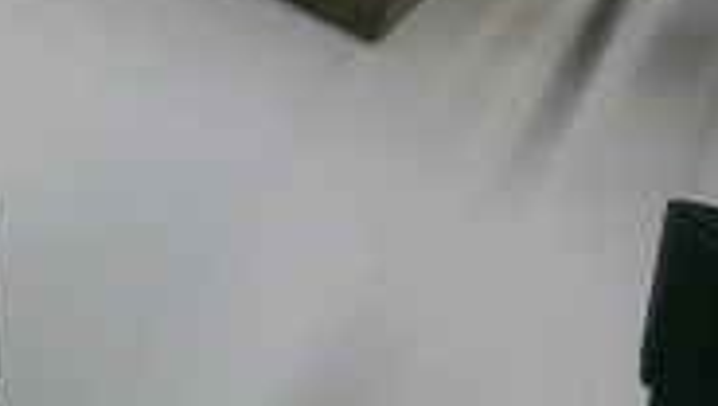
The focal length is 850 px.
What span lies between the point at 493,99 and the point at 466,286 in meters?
0.08

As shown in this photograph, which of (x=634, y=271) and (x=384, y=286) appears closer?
(x=384, y=286)

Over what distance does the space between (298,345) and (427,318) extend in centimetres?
3.4

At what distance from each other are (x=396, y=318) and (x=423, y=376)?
17 mm

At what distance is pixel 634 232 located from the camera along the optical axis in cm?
25.0

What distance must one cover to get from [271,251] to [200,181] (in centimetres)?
2.9

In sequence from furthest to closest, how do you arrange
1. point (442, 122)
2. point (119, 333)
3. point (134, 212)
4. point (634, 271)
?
point (442, 122) → point (634, 271) → point (134, 212) → point (119, 333)

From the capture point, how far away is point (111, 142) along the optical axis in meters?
0.23

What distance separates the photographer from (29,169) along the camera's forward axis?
216 millimetres

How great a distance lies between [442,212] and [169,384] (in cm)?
9.2

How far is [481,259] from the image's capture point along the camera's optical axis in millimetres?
231

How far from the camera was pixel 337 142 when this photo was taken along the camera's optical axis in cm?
24.8

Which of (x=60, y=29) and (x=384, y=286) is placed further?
(x=60, y=29)

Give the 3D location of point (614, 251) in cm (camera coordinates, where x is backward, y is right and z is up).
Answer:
(-24.3, 6.9, -1.3)

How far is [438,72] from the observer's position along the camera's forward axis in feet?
0.92

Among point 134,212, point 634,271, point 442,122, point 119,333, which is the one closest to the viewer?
point 119,333

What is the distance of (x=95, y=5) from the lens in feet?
0.87

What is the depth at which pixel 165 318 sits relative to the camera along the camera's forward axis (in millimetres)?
197

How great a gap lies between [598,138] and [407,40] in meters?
0.07

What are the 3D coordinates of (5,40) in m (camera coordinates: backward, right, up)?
(-0.246, -0.108, 0.049)

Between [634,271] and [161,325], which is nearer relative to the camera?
[161,325]

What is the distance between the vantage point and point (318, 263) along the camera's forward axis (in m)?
0.22

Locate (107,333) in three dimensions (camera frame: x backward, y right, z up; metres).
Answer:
(-0.190, -0.058, -0.030)
